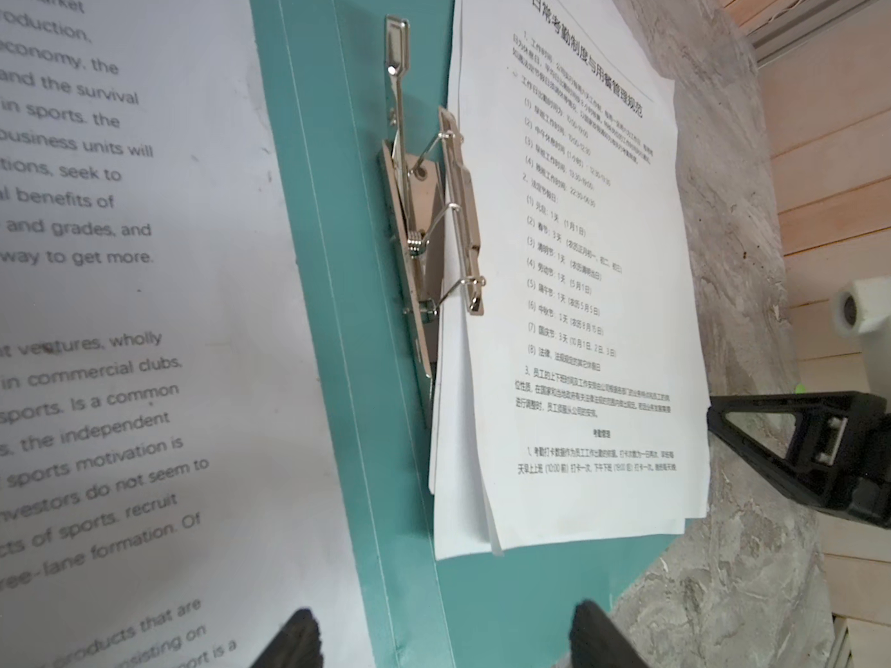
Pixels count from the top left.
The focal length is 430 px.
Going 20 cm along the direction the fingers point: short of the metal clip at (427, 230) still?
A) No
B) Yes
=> A)
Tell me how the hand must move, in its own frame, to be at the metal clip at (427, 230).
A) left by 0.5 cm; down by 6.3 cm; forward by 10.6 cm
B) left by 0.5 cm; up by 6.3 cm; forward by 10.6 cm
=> B)
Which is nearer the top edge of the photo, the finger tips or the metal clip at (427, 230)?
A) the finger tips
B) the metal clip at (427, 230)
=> B)
